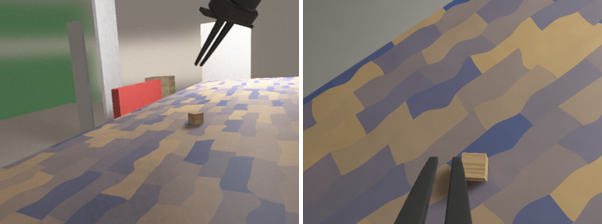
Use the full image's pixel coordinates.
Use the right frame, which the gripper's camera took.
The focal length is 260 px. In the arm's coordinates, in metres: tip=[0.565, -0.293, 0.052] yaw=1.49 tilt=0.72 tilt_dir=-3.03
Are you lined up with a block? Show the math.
Block: at (475, 166)
Going straight down, the gripper lands at: (473, 185)
Gap right in the picture ≈ 0.005 m
Gap up in the picture ≈ 0.013 m
Picture right, in the arm's axes = (cos(yaw), sin(yaw)) = (cos(1.49), sin(1.49)) = (0.081, 0.997)
Picture up, in the arm's axes = (-sin(yaw), cos(yaw)) = (-0.997, 0.081)
Move = gap right · picture right + gap up · picture up = 0.005 · (0.081, 0.997) + 0.013 · (-0.997, 0.081) = (-0.013, 0.006) m
Target = tip + move = (0.565, -0.293) + (-0.013, 0.006) = (0.552, -0.287) m
Length of the move = √((-0.013)² + 0.006²) = 0.014 m
Lined up (within 0.02 m)? 0.014 < 0.02, so yes
